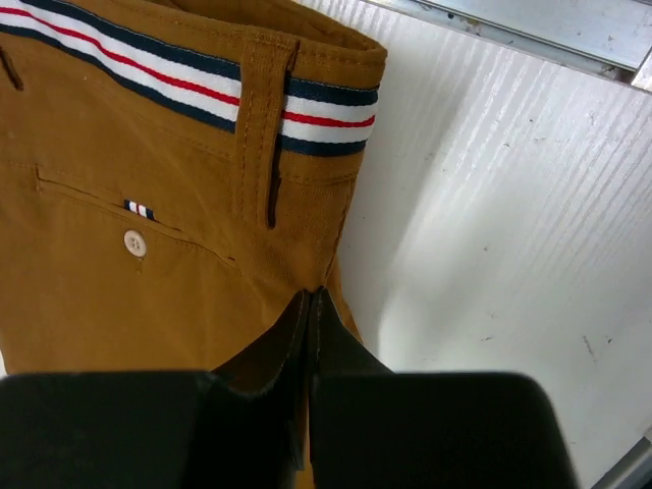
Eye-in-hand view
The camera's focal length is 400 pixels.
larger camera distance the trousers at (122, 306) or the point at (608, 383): trousers at (122, 306)
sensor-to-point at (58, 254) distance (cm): 25
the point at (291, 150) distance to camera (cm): 14
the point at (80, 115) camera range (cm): 20
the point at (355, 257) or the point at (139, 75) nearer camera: point at (139, 75)
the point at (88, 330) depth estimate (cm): 26
